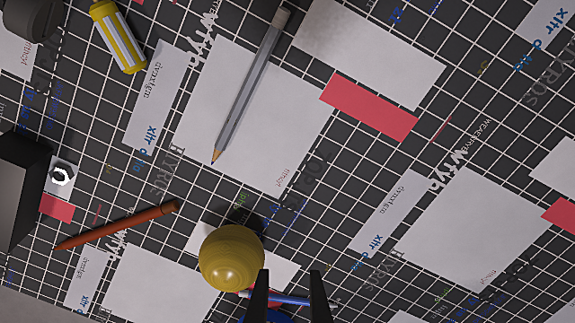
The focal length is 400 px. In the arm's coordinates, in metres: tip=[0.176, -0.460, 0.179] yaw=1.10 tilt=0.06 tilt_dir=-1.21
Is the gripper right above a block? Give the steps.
Block: at (21, 186)
Going straight down, the gripper lands at: (299, 128)
Offset right in the picture ≈ -0.216 m
Offset up in the picture ≈ -0.041 m
Picture right, in the arm's axes = (cos(yaw), sin(yaw)) = (cos(1.10), sin(1.10)) = (0.454, 0.891)
Picture up, in the arm's axes = (-sin(yaw), cos(yaw)) = (-0.891, 0.454)
Move = offset right × picture right + offset up × picture up = -0.216 × (0.454, 0.891) + (-0.041) × (-0.891, 0.454) = (-0.062, -0.211) m
New position = tip + move = (0.176, -0.460) + (-0.062, -0.211) = (0.114, -0.671) m
Length of the move = √((-0.062)² + (-0.211)²) = 0.220 m
Lined up (within 0.02 m)? 0.220 ≥ 0.02, so no
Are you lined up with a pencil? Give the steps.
Pencil: at (251, 80)
Going straight down, the gripper lands at: (299, 128)
Offset right in the picture ≈ -0.036 m
Offset up in the picture ≈ 0.040 m
Picture right, in the arm's axes = (cos(yaw), sin(yaw)) = (cos(1.10), sin(1.10)) = (0.454, 0.891)
Picture up, in the arm's axes = (-sin(yaw), cos(yaw)) = (-0.891, 0.454)
Move = offset right × picture right + offset up × picture up = -0.036 × (0.454, 0.891) + 0.040 × (-0.891, 0.454) = (-0.052, -0.014) m
New position = tip + move = (0.176, -0.460) + (-0.052, -0.014) = (0.124, -0.474) m
Length of the move = √((-0.052)² + (-0.014)²) = 0.054 m
Lined up (within 0.02 m)? 0.054 ≥ 0.02, so no
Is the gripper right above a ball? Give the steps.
Ball: at (231, 257)
Going straight down, the gripper lands at: (299, 128)
Offset right in the picture ≈ -0.051 m
Offset up in the picture ≈ -0.092 m
Picture right, in the arm's axes = (cos(yaw), sin(yaw)) = (cos(1.10), sin(1.10)) = (0.454, 0.891)
Picture up, in the arm's axes = (-sin(yaw), cos(yaw)) = (-0.891, 0.454)
Move = offset right × picture right + offset up × picture up = -0.051 × (0.454, 0.891) + (-0.092) × (-0.891, 0.454) = (0.059, -0.087) m
New position = tip + move = (0.176, -0.460) + (0.059, -0.087) = (0.235, -0.547) m
Length of the move = √(0.059² + (-0.087)²) = 0.105 m
Lined up (within 0.02 m)? 0.105 ≥ 0.02, so no
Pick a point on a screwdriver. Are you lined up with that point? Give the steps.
Screwdriver: at (118, 36)
Going straight down, the gripper lands at: (299, 128)
Offset right in the picture ≈ -0.125 m
Offset up in the picture ≈ 0.071 m
Picture right, in the arm's axes = (cos(yaw), sin(yaw)) = (cos(1.10), sin(1.10)) = (0.454, 0.891)
Picture up, in the arm's axes = (-sin(yaw), cos(yaw)) = (-0.891, 0.454)
Move = offset right × picture right + offset up × picture up = -0.125 × (0.454, 0.891) + 0.071 × (-0.891, 0.454) = (-0.120, -0.079) m
New position = tip + move = (0.176, -0.460) + (-0.120, -0.079) = (0.056, -0.539) m
Length of the move = √((-0.120)² + (-0.079)²) = 0.144 m
Lined up (within 0.02 m)? 0.144 ≥ 0.02, so no
